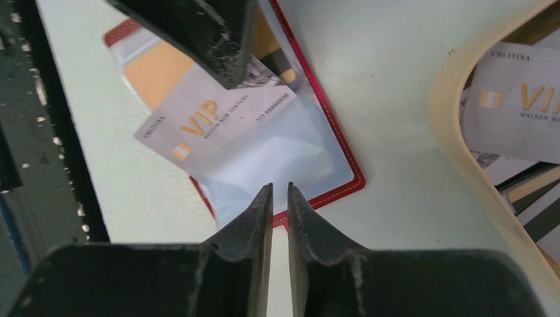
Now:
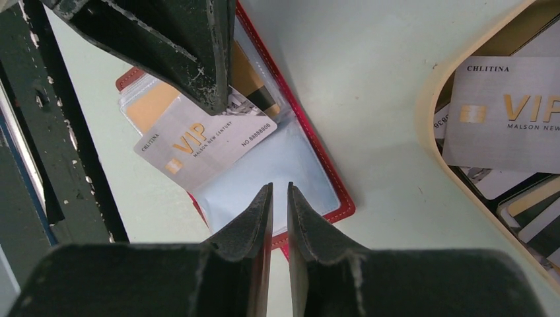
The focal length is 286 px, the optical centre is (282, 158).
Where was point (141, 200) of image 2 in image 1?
[121, 169]
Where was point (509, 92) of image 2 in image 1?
[526, 81]
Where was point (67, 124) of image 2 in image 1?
[35, 74]
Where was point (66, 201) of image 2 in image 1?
[26, 165]
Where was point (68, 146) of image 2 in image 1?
[33, 100]
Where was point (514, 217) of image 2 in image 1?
[512, 204]
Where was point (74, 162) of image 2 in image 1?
[41, 119]
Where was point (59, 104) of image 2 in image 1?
[26, 48]
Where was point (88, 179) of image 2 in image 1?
[57, 141]
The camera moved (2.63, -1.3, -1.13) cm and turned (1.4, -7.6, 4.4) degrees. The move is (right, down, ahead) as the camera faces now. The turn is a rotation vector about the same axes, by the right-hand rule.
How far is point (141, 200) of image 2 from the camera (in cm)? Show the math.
Match in image 1: (121, 169)
Lens distortion: small
Without the rotation = (121, 169) rotated by (-1.4, 7.6, -4.4) degrees = (169, 185)
Disparity in x = 169 - 141 = 28 px
Pixels from centre = 169 - 282 = -113 px
Depth = (focal length * move right - pixels from centre * move ahead) / disparity = (286 * 2.63 - (-113) * (-1.13)) / 28 = (752.18 - 127.69) / 28 = 624.49 / 28 = 22.3 cm
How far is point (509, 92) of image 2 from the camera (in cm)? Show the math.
Match in image 1: (526, 81)
Lens distortion: small
Without the rotation = (526, 81) rotated by (-1.4, 7.6, -4.4) degrees = (590, 56)
Disparity in x = 590 - 509 = 81 px
Pixels from centre = 590 - 282 = 308 px
Depth = (focal length * move right - pixels from centre * move ahead) / disparity = (286 * 2.63 - 308 * (-1.13)) / 81 = (752.18 - (-348.04)) / 81 = 1100.22 / 81 = 13.6 cm
